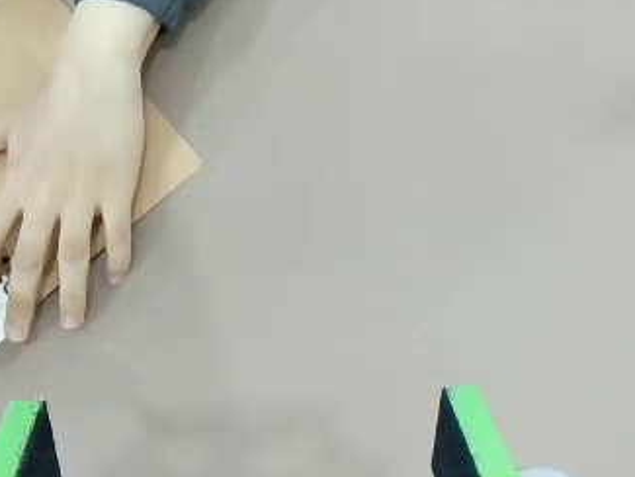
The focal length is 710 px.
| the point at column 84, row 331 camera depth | 0.409 m |
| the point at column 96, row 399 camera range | 0.401 m |
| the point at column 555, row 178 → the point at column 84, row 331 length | 0.295 m |
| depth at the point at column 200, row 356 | 0.401 m |
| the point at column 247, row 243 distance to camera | 0.411 m |
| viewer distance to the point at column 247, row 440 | 0.391 m |
